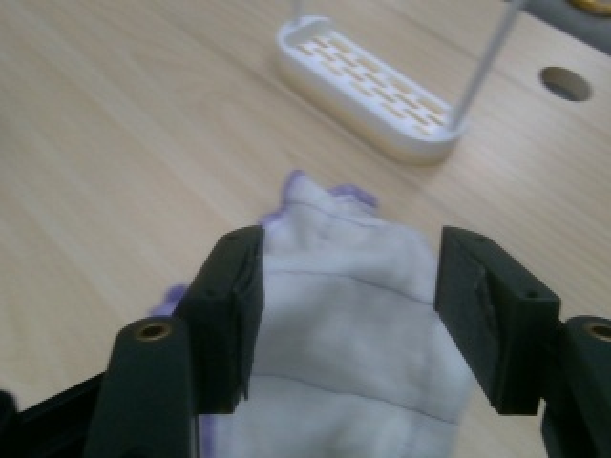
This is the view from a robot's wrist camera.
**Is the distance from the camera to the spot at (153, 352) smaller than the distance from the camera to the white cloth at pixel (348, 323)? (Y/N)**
Y

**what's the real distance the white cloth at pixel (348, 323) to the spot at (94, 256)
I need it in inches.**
5.9 inches

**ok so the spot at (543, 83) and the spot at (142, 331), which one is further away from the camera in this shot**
the spot at (543, 83)

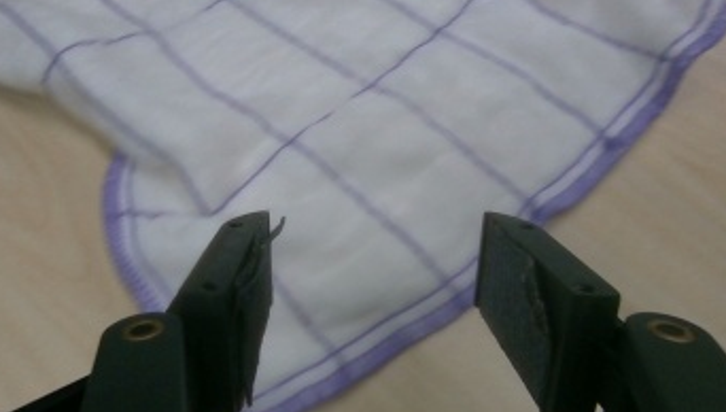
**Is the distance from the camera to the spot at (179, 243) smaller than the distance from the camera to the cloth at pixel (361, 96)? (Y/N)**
Y

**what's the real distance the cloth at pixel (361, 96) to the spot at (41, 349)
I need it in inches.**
6.1 inches

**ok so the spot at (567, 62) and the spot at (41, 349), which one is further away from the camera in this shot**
the spot at (567, 62)

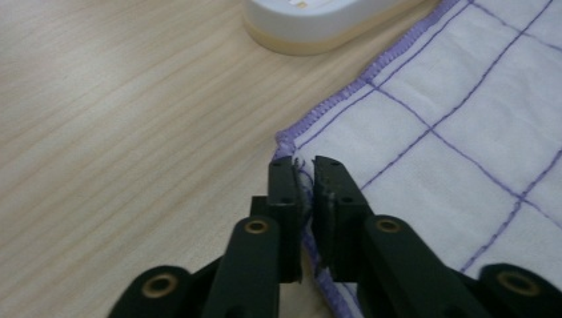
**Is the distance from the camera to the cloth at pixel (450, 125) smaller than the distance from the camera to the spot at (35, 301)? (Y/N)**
N

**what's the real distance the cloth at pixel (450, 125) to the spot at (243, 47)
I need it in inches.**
4.5 inches

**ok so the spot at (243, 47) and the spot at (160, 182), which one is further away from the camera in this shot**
the spot at (243, 47)

